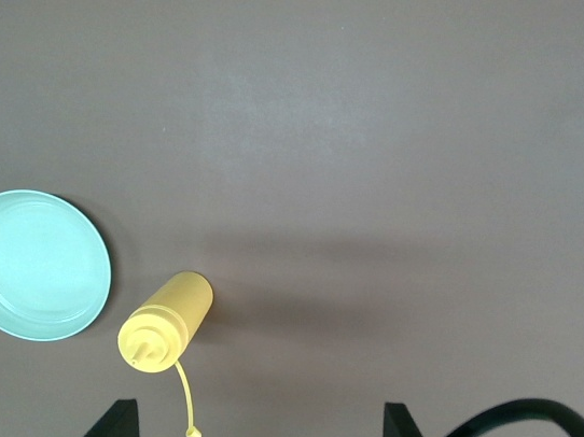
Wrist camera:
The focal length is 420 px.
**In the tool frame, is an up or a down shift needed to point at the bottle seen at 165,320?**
down

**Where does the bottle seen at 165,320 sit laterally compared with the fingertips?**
left 10.8 cm

